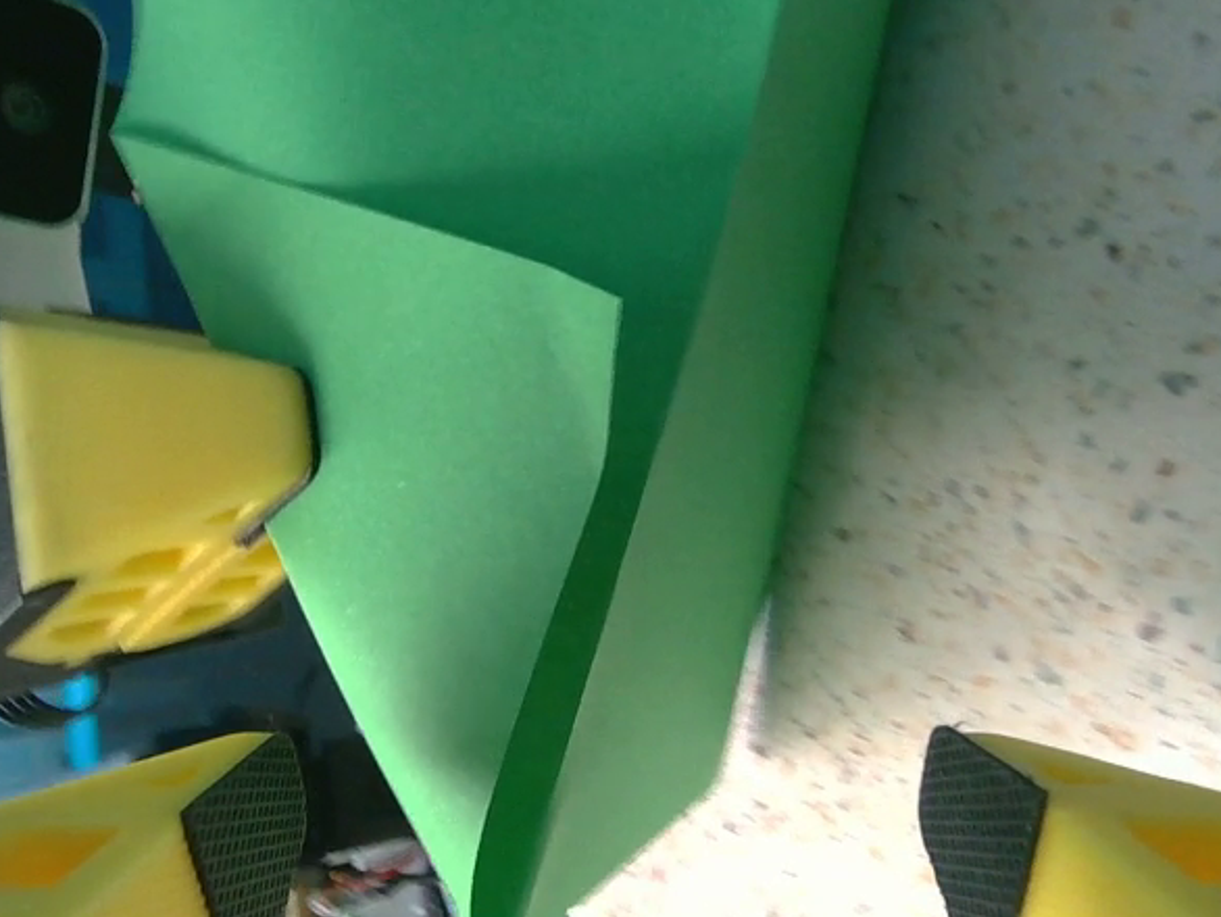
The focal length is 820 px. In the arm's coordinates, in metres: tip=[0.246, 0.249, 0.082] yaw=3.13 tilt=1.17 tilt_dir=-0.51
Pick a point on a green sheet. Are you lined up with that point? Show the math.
Green sheet: pixel (526, 201)
Where the gripper would land if lowered straight down: (1060, 687)
Offset right in the image ~ -0.013 m
Offset up in the image ~ 0.069 m
Image right, in the arm's axes = (cos(yaw), sin(yaw)) = (cos(3.13), sin(3.13)) = (-1.000, 0.012)
Image up, in the arm's axes = (-sin(yaw), cos(yaw)) = (-0.012, -1.000)
Move = offset right * image right + offset up * image up = -0.013 * (-1.000, 0.012) + 0.069 * (-0.012, -1.000) = (0.012, -0.069) m
New position = tip + move = (0.246, 0.249) + (0.012, -0.069) = (0.258, 0.180) m
Length of the move = sqrt(0.012**2 + (-0.069)**2) = 0.070 m
Lined up (within 0.02 m)? 0.070 >= 0.02, so no
